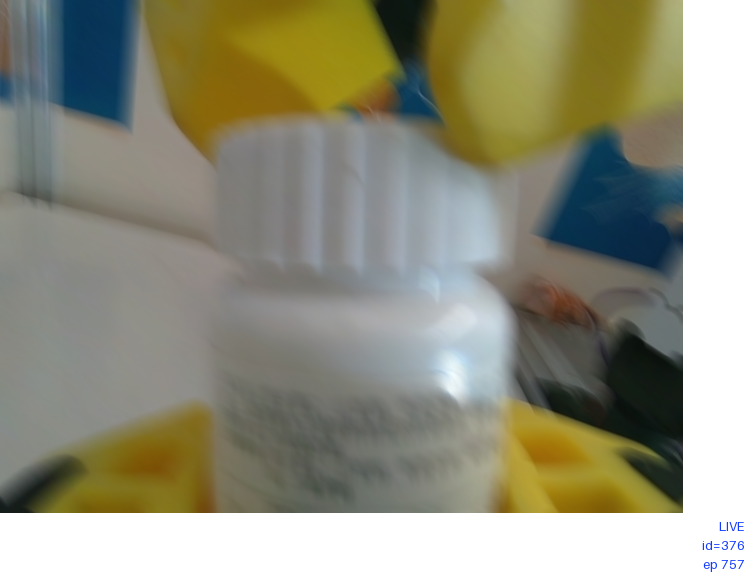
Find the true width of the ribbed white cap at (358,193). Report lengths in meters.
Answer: The true width of the ribbed white cap at (358,193) is 0.019 m.
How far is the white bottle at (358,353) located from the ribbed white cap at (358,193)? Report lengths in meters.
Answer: The segment joining the white bottle at (358,353) and the ribbed white cap at (358,193) has a length of 0.020 m.
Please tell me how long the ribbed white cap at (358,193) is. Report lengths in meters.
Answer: The physical length of the ribbed white cap at (358,193) comes to roughly 0.046 m.
